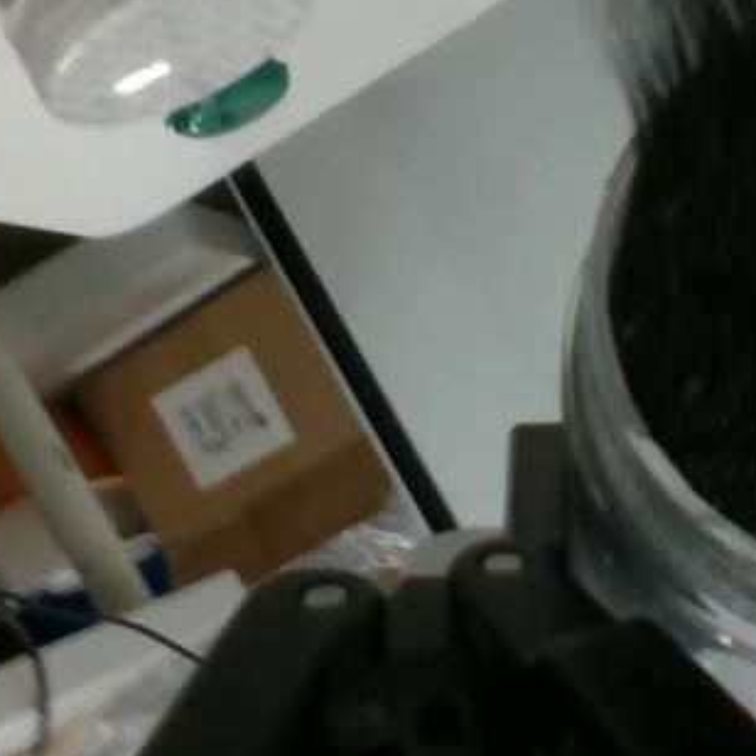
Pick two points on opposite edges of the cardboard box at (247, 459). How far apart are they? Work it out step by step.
True size ~ 22.6 cm
Endpoints: (172, 326), (299, 551)
Size in pixels = sqrt((299 - 172)**2 + (551 - 326)**2) = 258 px
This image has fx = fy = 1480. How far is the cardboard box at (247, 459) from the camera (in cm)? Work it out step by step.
Depth = focal length * true size / size in pixels = 1480 * 22.6 / 258 = 129.6 cm
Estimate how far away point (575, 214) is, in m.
0.93
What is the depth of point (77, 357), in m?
1.26
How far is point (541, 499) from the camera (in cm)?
16.5
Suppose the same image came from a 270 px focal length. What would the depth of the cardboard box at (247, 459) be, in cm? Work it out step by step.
Depth = focal length * true size / size in pixels = 270 * 22.6 / 258 = 23.7 cm
